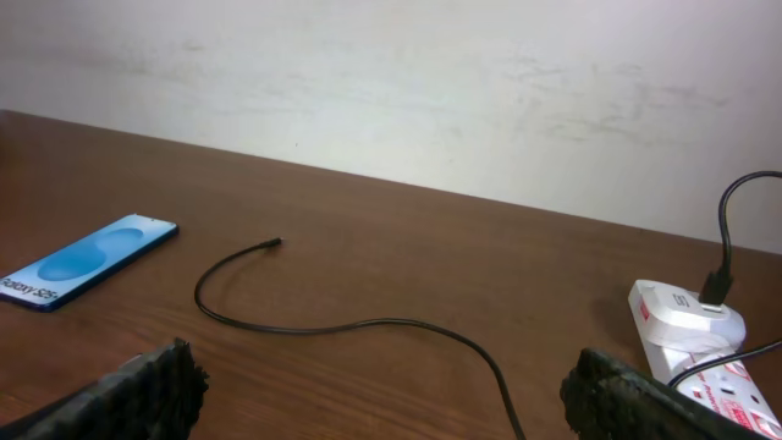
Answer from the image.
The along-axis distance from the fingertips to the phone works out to 22.5 centimetres.
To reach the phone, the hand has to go left.
